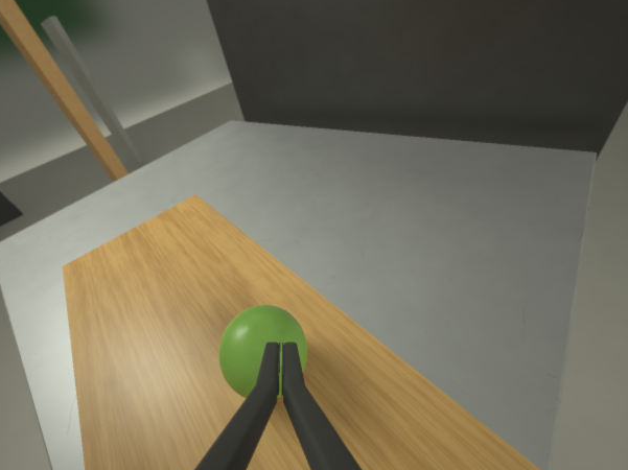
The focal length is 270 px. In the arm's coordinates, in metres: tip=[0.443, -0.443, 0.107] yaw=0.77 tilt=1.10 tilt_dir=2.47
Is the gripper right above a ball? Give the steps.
Ball: pixel (251, 345)
Where the gripper would land if lowered vertically: (321, 433)
Offset right in the image ≈ -0.034 m
Offset up in the image ≈ 0.035 m
Image right, in the arm's axes = (cos(yaw), sin(yaw)) = (cos(0.77), sin(0.77)) = (0.718, 0.696)
Image up, in the arm's axes = (-sin(yaw), cos(yaw)) = (-0.696, 0.718)
Move = offset right × image right + offset up × image up = -0.034 × (0.718, 0.696) + 0.035 × (-0.696, 0.718) = (-0.049, 0.001) m
Target = tip + move = (0.443, -0.443) + (-0.049, 0.001) = (0.394, -0.442) m
Distance to move = √((-0.049)² + 0.001²) = 0.049 m
Lined up (within 0.02 m)? 0.049 ≥ 0.02, so no
